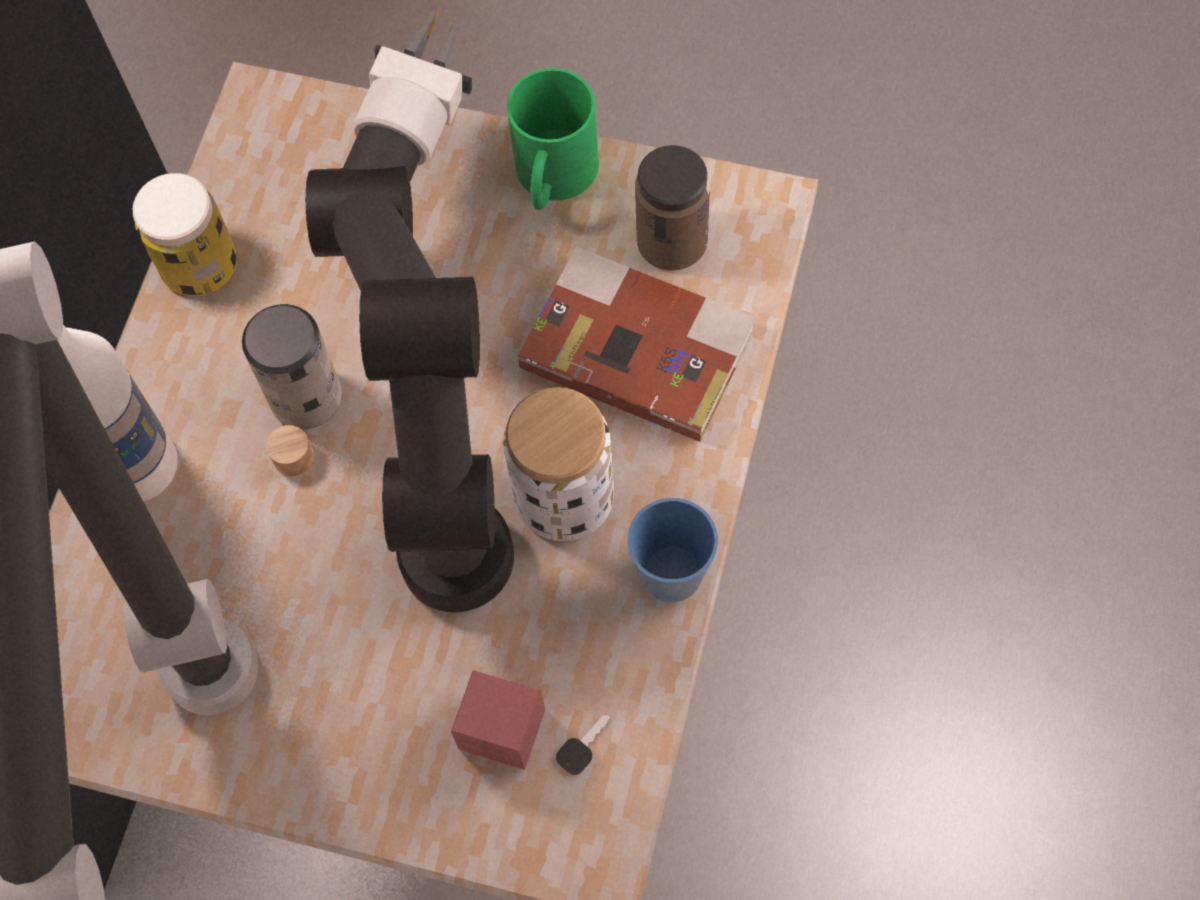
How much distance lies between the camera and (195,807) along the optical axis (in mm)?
1475

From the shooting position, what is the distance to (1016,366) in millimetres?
2623

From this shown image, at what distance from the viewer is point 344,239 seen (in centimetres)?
147.4

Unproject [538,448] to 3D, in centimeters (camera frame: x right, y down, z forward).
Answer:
(-4.9, -0.1, 144.0)

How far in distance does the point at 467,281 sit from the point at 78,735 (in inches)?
20.79

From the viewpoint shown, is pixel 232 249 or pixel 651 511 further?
pixel 232 249

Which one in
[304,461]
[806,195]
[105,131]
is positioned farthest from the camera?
[105,131]

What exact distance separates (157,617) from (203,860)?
3.694ft

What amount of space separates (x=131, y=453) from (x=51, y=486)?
1.543 ft

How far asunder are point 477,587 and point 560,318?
26.8cm

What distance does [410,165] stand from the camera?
1.55 meters

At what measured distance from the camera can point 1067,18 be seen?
2.87 m

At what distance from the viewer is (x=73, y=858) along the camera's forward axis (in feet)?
3.55

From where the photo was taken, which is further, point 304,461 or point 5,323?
point 304,461

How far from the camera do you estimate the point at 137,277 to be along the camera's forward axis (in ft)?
6.66

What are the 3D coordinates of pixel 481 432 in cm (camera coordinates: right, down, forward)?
(-10.6, -1.6, 160.1)

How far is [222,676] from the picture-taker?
148.3 cm
